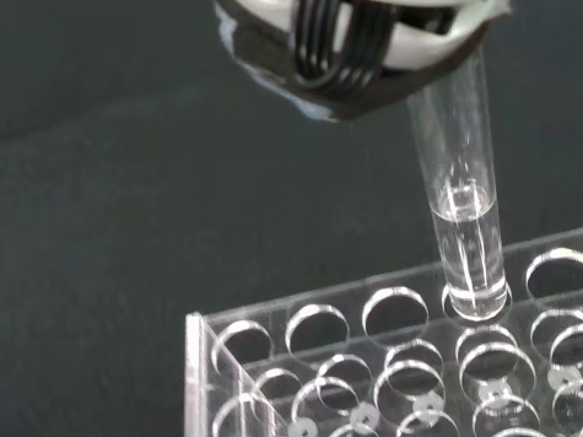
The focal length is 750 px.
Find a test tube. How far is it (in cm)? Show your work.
Pixel: (460, 199)
Edges: (425, 187), (495, 180)
Apparent size = √((495 - 425)² + (187 - 180)²) = 70 px
Real size ≈ 1.6 cm
Distance = focal length · real size / apparent size = 750 · 1.6 / 70 = 17.1 cm
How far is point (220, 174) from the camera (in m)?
0.374
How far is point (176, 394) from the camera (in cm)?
31.1
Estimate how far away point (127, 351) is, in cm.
33.1
